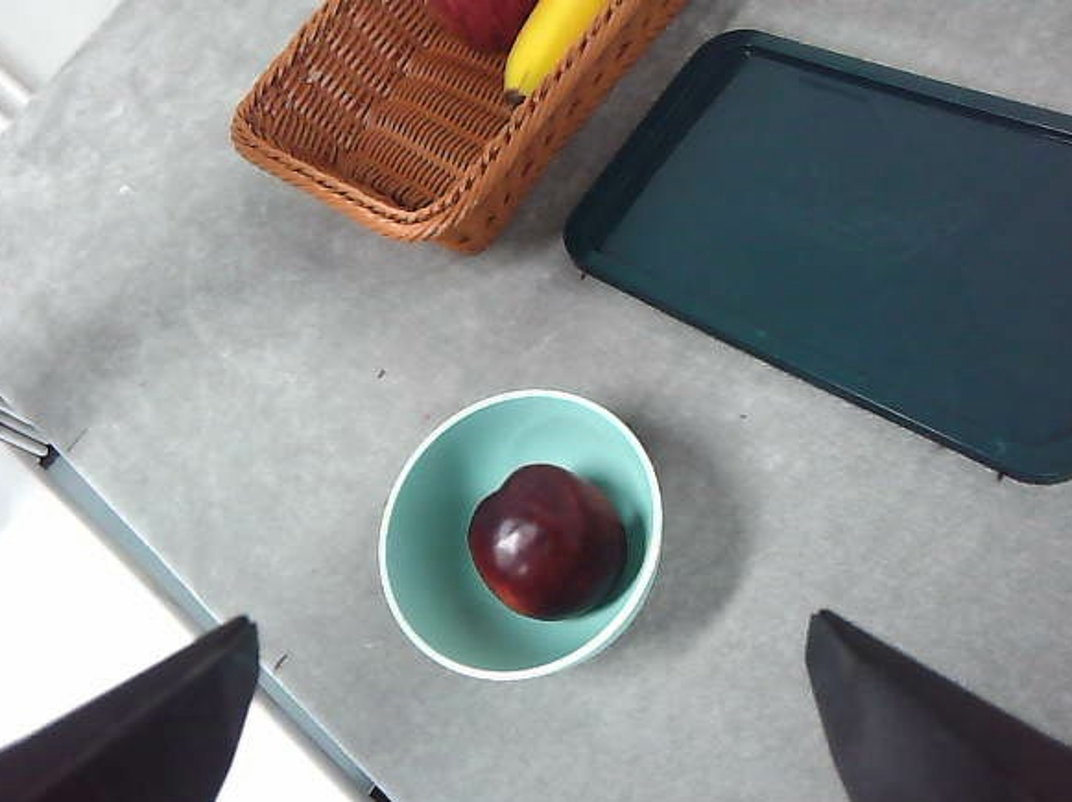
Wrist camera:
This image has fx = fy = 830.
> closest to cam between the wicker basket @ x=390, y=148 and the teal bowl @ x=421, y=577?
the teal bowl
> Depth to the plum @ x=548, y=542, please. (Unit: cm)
32.0 centimetres
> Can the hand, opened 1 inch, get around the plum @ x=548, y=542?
no
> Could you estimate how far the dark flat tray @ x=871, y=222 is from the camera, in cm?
38.7 centimetres
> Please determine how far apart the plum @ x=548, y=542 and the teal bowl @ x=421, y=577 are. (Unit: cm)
7.6 centimetres
